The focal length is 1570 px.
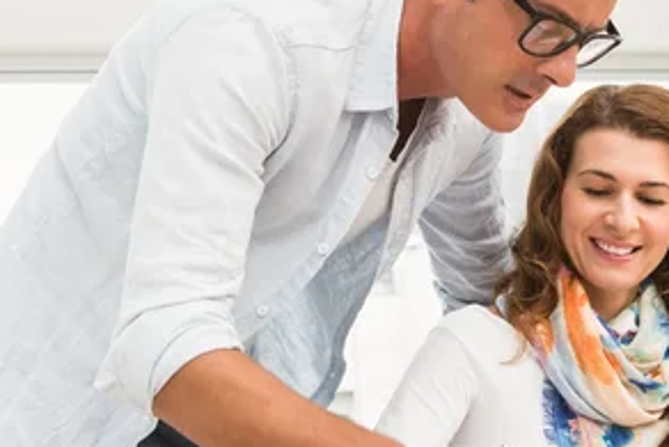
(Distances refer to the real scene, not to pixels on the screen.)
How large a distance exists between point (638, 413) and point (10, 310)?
2.18 ft

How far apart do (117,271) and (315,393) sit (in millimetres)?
270

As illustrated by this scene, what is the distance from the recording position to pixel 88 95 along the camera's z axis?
151cm

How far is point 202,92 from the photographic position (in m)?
1.28

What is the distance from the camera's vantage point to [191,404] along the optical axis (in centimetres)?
118

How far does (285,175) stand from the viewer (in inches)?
55.9

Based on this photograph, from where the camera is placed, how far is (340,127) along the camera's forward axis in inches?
56.3

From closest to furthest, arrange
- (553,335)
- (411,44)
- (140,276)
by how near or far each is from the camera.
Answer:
(140,276) → (411,44) → (553,335)

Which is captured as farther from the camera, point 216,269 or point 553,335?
point 553,335

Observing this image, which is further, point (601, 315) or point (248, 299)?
point (601, 315)

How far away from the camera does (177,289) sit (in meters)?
1.21

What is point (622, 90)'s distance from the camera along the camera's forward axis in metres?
1.95

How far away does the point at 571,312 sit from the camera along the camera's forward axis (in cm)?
177

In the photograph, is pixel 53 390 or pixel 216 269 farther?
pixel 53 390

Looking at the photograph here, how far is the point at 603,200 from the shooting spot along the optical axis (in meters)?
1.88

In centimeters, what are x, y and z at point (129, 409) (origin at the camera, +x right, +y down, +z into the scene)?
(-19, 17, 143)

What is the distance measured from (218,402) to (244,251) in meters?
0.16

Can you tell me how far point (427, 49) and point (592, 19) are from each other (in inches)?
6.2

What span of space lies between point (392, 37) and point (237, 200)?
0.25 meters

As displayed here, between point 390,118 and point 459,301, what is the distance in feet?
1.71

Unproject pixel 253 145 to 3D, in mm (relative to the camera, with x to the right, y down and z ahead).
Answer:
(-67, -64, 1302)

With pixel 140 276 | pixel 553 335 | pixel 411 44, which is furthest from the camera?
pixel 553 335

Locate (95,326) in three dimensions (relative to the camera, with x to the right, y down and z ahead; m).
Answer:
(-0.22, 0.10, 1.46)
